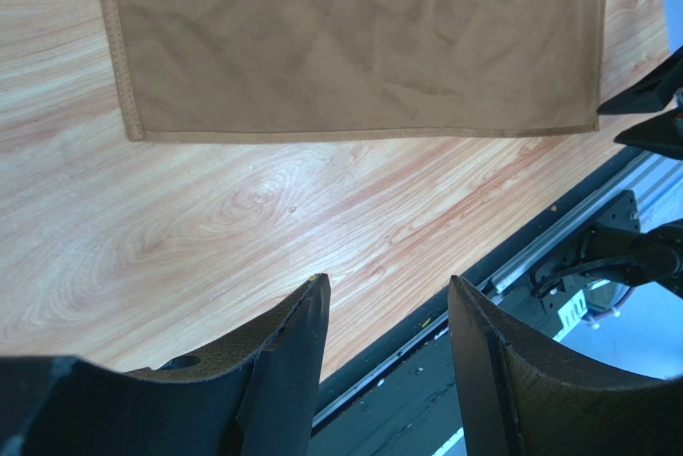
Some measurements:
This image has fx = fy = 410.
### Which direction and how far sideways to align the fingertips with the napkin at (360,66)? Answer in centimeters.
left 2.5 centimeters

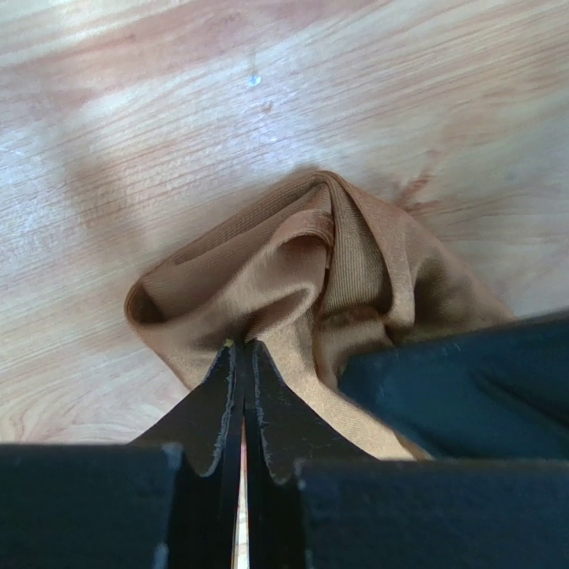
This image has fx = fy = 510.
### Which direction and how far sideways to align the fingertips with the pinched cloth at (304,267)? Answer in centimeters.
right 1.7 centimeters

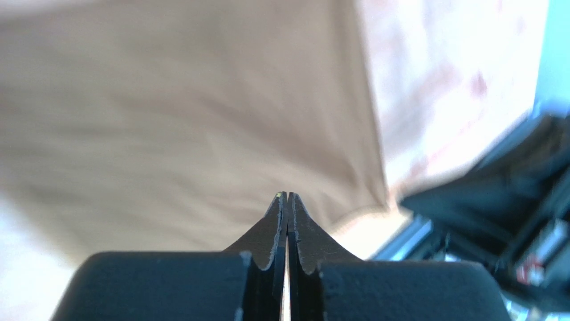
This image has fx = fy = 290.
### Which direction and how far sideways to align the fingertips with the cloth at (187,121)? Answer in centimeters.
left 6.4 centimeters

